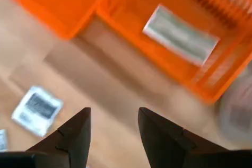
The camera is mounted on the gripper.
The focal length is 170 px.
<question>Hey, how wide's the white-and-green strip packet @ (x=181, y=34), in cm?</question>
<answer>Probably around 4 centimetres.</answer>
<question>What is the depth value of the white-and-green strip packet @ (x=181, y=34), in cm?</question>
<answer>Close to 21 centimetres.</answer>
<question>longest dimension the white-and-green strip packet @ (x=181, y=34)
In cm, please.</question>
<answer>close to 9 centimetres</answer>
